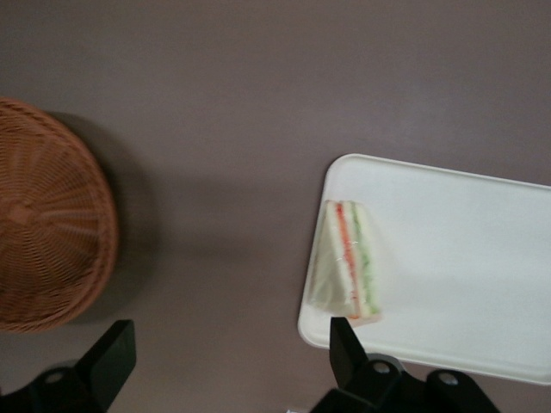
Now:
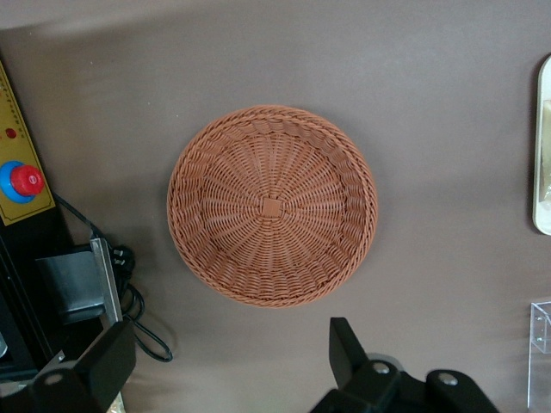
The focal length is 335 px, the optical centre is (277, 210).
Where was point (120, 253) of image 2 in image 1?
out of view
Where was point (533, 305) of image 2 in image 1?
[289, 411]
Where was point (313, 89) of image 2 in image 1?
[102, 105]
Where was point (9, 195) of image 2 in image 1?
out of view
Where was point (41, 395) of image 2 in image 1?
on the gripper
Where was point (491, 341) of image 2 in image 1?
out of view
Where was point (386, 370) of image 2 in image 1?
on the gripper
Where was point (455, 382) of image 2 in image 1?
on the gripper
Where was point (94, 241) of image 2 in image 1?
out of view
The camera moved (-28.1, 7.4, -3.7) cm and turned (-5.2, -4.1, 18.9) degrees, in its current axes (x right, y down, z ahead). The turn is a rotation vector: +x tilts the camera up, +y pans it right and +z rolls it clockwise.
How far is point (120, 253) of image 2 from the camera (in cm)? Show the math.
Match in image 1: out of view, so can't triangulate
Depth ≈ 52.0 cm
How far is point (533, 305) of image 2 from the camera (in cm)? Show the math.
Match in image 1: (289, 411)
Lens distortion: small
Corrected for the turn = (289, 411) rotated by (5.2, 4.1, -18.9) degrees = (369, 356)
Shift in x = 369 - 533 = -164 px
Pixels from centre = 369 - 277 = 92 px
Depth = (focal length · move right - pixels from centre · move ahead) / shift = (335 · (-28.1) - 92 · (-3.7)) / (-164) = (-9413.5 - (-340.4)) / (-164) = -9073.1 / (-164) = 55.3 cm
